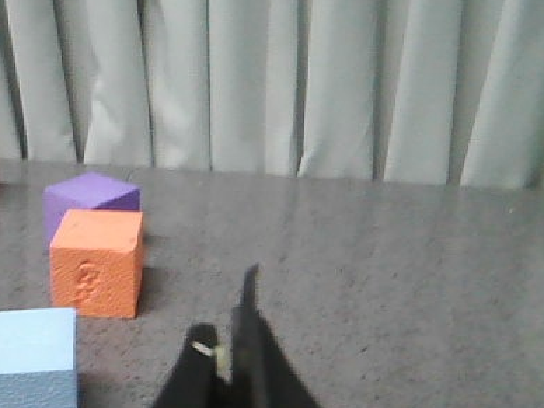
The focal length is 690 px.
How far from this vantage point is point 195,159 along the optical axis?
0.809 m

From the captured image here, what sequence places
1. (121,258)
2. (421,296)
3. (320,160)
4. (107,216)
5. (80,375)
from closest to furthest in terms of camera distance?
1. (80,375)
2. (121,258)
3. (107,216)
4. (421,296)
5. (320,160)

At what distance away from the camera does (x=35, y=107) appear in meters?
0.771

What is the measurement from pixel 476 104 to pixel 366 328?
0.378 meters

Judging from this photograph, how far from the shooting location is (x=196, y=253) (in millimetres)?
615

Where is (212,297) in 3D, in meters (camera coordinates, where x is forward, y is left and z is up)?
(0.547, 0.047, -0.074)

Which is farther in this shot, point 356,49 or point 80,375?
point 356,49

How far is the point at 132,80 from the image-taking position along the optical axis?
769 mm

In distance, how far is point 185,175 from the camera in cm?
79.2

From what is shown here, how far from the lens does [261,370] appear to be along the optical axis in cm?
9.4

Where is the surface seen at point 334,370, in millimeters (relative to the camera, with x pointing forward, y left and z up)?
(477, -42, -113)

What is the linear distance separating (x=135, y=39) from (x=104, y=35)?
34 mm

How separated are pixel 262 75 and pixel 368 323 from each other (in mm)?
353

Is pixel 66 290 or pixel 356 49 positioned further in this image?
pixel 356 49

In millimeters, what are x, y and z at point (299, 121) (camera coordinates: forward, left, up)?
(811, -32, 97)

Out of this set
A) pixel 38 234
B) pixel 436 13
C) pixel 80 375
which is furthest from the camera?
pixel 436 13

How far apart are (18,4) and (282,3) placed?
28.3cm

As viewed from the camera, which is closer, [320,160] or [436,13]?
[436,13]

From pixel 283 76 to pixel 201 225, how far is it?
0.214 metres

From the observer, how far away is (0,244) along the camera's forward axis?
1.963ft

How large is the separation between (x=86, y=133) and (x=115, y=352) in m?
0.402

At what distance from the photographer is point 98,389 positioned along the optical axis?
17.16 inches

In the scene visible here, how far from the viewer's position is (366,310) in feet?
1.816
